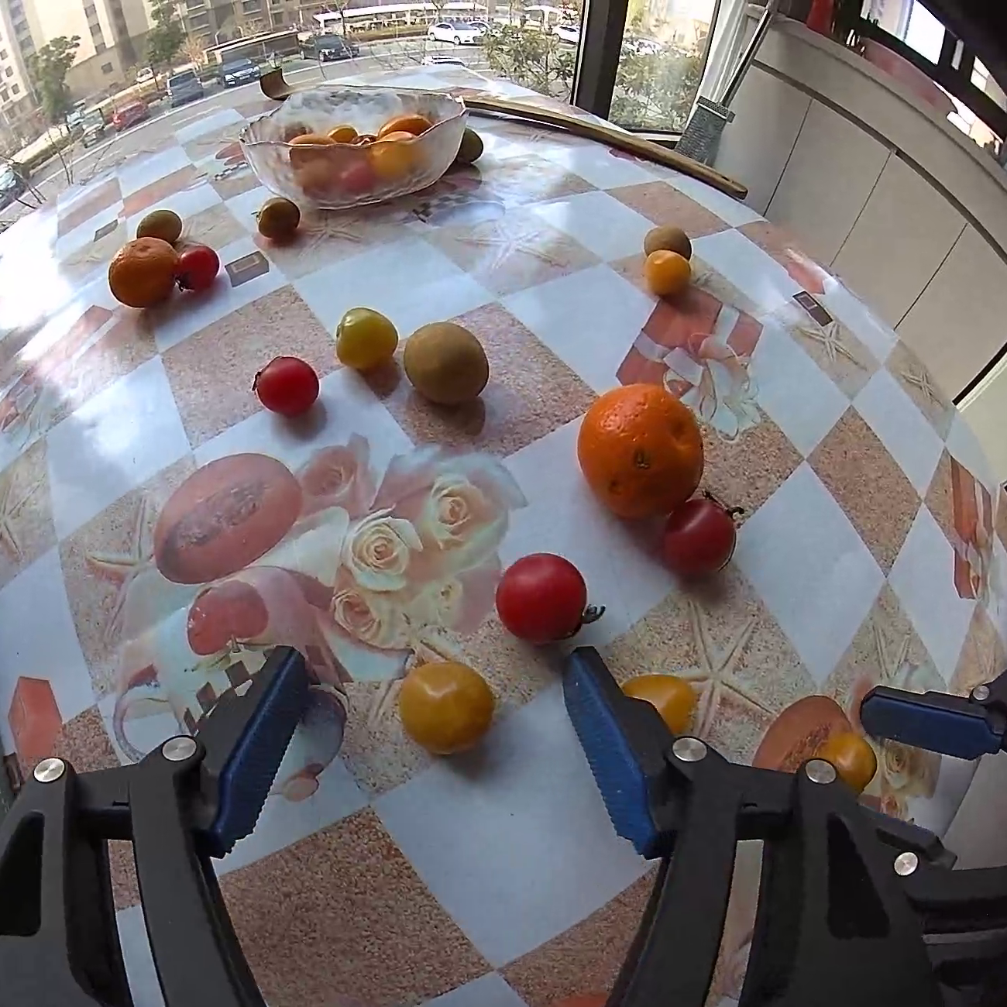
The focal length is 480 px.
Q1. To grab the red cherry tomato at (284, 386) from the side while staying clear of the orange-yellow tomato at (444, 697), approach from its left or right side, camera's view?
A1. Left.

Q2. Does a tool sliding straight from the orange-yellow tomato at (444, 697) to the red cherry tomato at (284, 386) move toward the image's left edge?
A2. Yes.

